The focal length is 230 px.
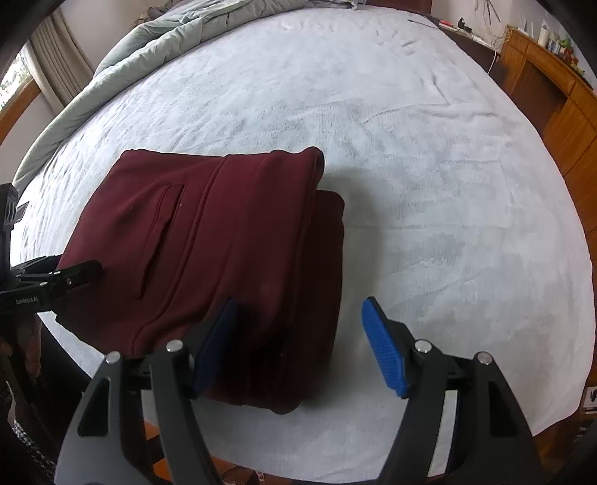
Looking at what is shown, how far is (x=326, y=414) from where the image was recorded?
0.142 meters

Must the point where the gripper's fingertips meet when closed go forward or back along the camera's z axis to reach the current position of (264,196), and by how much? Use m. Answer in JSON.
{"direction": "forward", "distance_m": 0.024}

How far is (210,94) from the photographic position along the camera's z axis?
14.29 inches

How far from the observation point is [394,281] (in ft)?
0.571

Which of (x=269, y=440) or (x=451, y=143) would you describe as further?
(x=451, y=143)

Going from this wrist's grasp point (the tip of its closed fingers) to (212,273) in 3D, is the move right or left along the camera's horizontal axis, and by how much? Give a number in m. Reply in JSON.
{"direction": "left", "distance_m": 0.057}

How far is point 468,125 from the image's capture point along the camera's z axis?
0.256m

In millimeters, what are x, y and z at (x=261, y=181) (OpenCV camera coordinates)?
(-27, -46, 158)

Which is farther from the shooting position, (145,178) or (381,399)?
(145,178)

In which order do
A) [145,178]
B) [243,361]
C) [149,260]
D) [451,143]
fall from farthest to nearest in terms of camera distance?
[451,143]
[145,178]
[149,260]
[243,361]

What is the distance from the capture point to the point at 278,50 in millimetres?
440

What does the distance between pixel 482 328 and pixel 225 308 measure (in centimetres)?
21.0

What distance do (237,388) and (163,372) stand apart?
0.223 ft

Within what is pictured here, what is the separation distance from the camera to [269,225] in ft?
0.473

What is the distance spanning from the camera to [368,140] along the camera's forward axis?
24.5cm

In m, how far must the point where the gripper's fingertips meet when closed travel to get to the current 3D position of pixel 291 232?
0.047

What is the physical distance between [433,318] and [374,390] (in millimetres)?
75

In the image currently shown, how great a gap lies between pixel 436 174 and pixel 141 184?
1.064 feet

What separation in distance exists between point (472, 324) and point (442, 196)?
5.31 inches

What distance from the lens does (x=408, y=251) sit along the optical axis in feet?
0.600

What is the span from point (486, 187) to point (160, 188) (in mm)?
363

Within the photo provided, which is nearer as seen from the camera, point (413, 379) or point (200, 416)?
point (413, 379)

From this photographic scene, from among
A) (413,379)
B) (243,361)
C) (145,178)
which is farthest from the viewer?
(145,178)

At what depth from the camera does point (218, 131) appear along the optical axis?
0.285 m

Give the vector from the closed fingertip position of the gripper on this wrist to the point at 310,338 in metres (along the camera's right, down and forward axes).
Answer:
(0.006, 0.023, 0.010)

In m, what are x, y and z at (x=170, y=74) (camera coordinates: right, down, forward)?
(-0.412, -0.549, 0.485)

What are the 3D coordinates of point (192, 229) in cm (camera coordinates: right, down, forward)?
(-7.7, -1.2, 15.3)
